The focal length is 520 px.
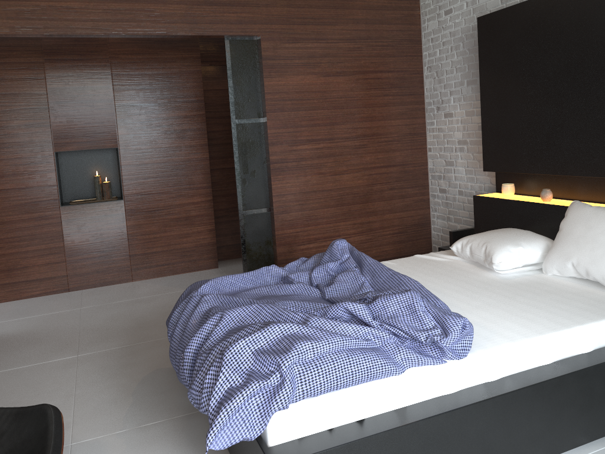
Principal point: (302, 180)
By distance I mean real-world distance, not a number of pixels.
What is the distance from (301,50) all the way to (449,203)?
1.82 m

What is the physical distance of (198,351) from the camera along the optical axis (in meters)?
2.01

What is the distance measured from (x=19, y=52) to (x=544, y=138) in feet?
14.1

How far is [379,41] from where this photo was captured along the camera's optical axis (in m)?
4.52

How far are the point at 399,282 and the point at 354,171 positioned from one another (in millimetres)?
2183

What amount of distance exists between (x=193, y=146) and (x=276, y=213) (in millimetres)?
1420

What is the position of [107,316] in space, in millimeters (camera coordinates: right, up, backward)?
(-1517, -1057, -4055)

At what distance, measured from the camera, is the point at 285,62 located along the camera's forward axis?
4209 millimetres

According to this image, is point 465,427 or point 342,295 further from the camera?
point 342,295

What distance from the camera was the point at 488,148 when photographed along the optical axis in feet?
12.4

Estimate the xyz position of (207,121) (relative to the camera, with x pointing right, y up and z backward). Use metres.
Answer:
(-1.01, 0.62, -5.53)

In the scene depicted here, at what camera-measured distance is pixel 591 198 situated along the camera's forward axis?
3.15 meters

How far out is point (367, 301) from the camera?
2124 mm

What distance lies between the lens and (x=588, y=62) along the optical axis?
9.71ft

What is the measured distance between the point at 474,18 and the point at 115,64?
3.20 metres

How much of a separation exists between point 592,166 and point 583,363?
54.0 inches

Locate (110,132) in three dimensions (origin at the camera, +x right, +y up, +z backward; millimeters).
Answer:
(-1799, 453, -4898)

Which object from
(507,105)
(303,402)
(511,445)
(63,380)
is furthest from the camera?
(507,105)

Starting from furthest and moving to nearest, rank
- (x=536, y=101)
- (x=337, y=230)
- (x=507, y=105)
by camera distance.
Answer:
(x=337, y=230), (x=507, y=105), (x=536, y=101)

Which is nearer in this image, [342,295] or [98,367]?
[342,295]

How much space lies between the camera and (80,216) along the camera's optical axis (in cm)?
484

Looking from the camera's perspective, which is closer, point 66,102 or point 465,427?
point 465,427

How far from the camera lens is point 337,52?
438 cm
